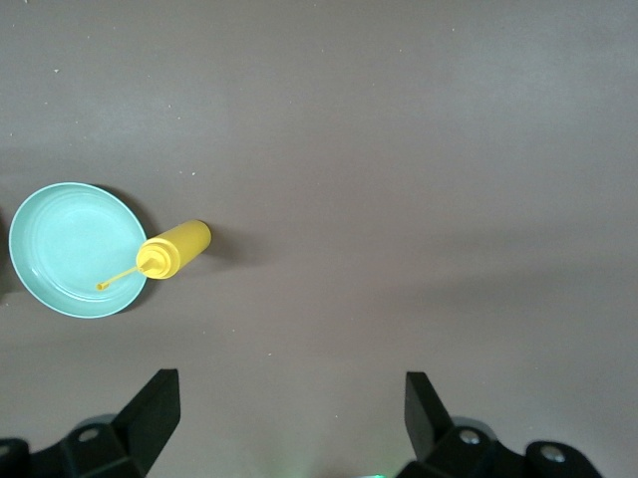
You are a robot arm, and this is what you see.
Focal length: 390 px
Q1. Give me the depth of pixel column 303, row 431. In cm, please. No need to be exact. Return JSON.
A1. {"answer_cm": 63}

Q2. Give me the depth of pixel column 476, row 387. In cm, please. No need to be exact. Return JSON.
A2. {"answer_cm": 61}

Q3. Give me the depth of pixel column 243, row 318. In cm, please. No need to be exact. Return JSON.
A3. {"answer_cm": 59}

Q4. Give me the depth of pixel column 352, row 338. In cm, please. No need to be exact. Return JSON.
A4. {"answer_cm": 60}

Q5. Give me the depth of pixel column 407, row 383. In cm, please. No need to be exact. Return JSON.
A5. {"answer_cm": 14}

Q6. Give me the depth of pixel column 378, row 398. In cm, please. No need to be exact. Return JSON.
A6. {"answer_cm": 62}

